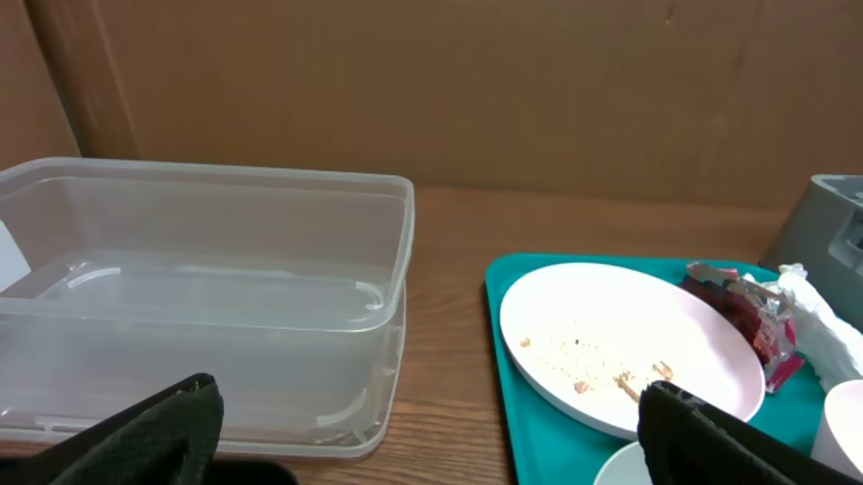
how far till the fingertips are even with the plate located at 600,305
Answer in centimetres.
about 25.0 cm

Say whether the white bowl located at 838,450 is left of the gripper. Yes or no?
no

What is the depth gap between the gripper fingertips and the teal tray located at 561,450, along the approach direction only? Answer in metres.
about 0.114 m

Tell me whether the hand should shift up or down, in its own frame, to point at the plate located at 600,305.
down

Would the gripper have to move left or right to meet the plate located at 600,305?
right

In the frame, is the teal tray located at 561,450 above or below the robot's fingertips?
below

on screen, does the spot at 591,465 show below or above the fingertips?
below

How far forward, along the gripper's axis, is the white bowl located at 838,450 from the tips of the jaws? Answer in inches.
about 3.3 in

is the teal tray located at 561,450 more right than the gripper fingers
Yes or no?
yes

